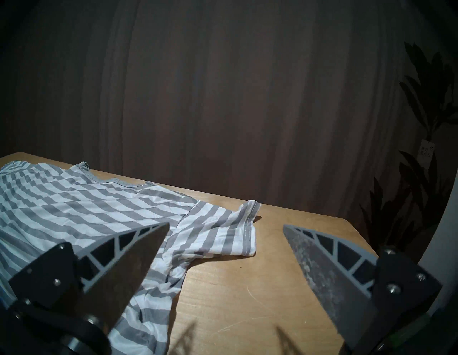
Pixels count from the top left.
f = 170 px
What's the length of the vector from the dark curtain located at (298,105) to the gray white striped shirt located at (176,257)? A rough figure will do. 93 centimeters
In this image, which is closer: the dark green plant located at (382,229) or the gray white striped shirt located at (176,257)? the gray white striped shirt
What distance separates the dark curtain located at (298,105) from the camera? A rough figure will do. 88 centimeters
